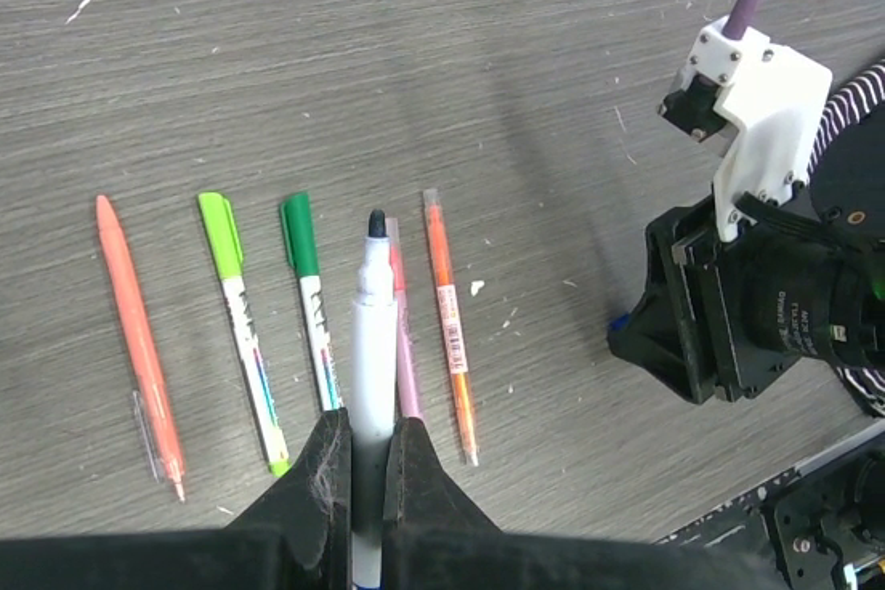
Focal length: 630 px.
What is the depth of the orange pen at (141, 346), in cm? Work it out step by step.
Real span ≈ 14.6 cm
Edges: (101, 195), (182, 500)
Span in the image = √((182 − 101)² + (500 − 195)²) = 316 px
Depth = focal length × real span ÷ span in the image = 630 × 14.6 ÷ 316 = 29.1 cm
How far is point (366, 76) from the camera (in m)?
0.338
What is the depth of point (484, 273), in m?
0.361
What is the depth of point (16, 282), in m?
0.278
